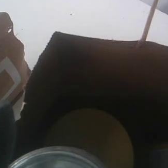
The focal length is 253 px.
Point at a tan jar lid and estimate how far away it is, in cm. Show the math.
Pixel: (90, 138)
Endpoints: (58, 121), (133, 158)
Size in pixels = √((133 - 58)² + (158 - 121)²) = 84 px
Actual size ≈ 8.4 cm
Distance from the camera = focal length × actual size / size in pixels = 253 × 8.4 / 84 = 25.3 cm
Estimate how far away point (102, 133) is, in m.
0.26
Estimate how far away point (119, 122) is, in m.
0.27
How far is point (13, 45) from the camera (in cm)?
36.4
